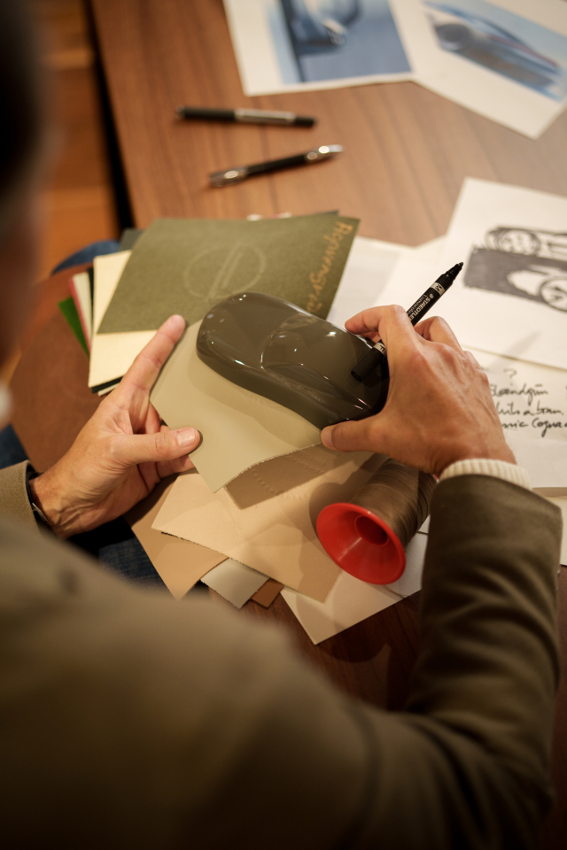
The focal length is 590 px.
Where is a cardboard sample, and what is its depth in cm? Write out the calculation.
Position in the image: (229, 267)
Endpoints: (117, 287), (351, 243)
Size in the image = √((351 - 117)² + (287 - 243)²) = 238 px
Real size ≈ 20.9 cm
Depth = focal length × real size / size in the image = 590 × 20.9 / 238 = 51.8 cm
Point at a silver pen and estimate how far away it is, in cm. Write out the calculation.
Position in the image: (273, 166)
Endpoints: (211, 180), (342, 148)
Size in the image = √((342 - 211)² + (180 - 148)²) = 135 px
Real size ≈ 13.8 cm
Depth = focal length × real size / size in the image = 590 × 13.8 / 135 = 60.3 cm
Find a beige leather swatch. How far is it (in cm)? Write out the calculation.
Position in the image: (270, 514)
Endpoints: (153, 527), (375, 470)
Size in the image = √((375 - 153)² + (527 - 470)²) = 229 px
Real size ≈ 17.1 cm
Depth = focal length × real size / size in the image = 590 × 17.1 / 229 = 44.1 cm
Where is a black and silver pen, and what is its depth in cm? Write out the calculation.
Position in the image: (244, 115)
Endpoints: (175, 112), (315, 120)
Size in the image = √((315 - 175)² + (120 - 112)²) = 140 px
Real size ≈ 15.0 cm
Depth = focal length × real size / size in the image = 590 × 15.0 / 140 = 63.2 cm
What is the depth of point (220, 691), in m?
0.26
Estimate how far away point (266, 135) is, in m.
0.64
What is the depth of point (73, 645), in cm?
26.2
